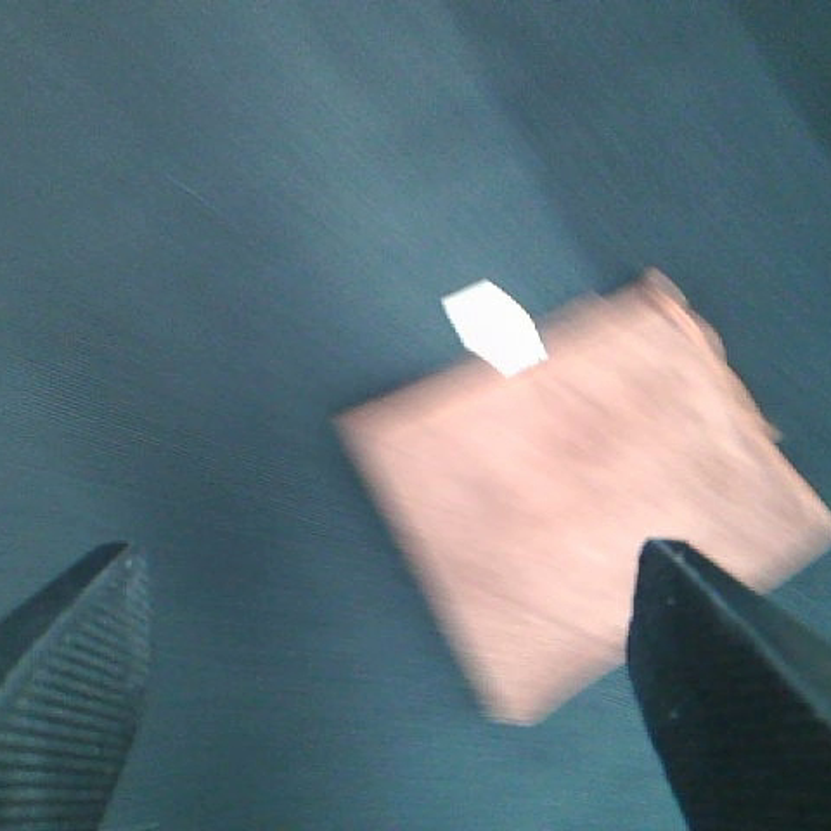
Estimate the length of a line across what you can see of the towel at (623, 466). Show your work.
True span ≈ 20.0 cm
Endpoints: (418, 580), (750, 396)
Span in pixels = √((750 − 418)² + (580 − 396)²) = 380 px
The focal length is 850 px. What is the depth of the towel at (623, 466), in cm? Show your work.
Distance from the camera = focal length × true span ÷ span in pixels = 850 × 20.0 ÷ 380 = 44.7 cm
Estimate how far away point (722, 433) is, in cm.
44.2
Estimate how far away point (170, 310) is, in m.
0.429
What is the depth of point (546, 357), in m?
0.446
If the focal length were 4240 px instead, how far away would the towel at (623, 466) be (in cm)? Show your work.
Distance from the camera = focal length × true span ÷ span in pixels = 4240 × 20.0 ÷ 380 = 223.2 cm
